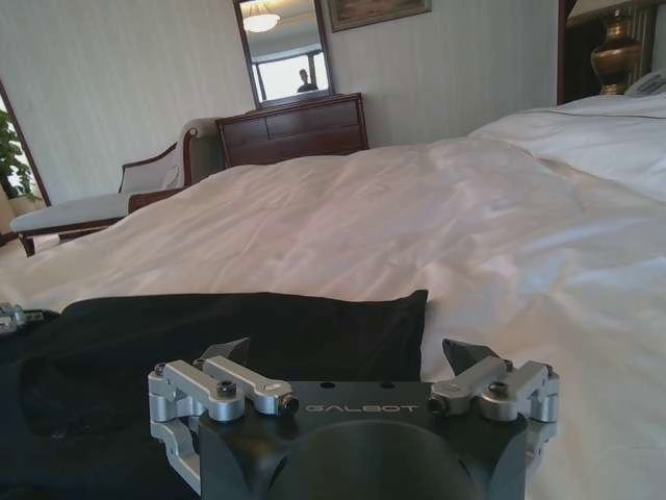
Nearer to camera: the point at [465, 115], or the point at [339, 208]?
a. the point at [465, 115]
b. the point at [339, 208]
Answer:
b
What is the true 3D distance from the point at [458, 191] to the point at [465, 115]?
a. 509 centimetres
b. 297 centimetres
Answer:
b
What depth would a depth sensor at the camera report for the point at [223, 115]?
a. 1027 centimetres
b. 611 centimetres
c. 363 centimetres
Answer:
c
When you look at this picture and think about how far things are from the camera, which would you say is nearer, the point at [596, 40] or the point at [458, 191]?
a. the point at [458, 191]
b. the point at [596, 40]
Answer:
a
